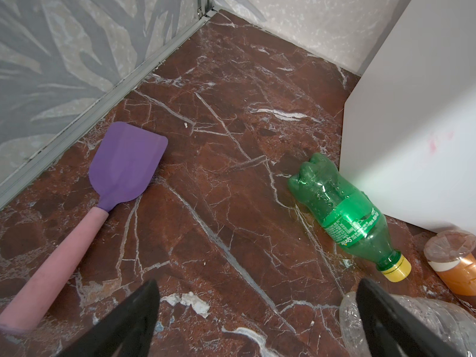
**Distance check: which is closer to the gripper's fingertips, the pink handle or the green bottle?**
The green bottle

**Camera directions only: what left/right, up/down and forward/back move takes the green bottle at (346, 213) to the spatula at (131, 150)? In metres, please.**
Left 0.249 m, up 0.068 m, forward 0.022 m

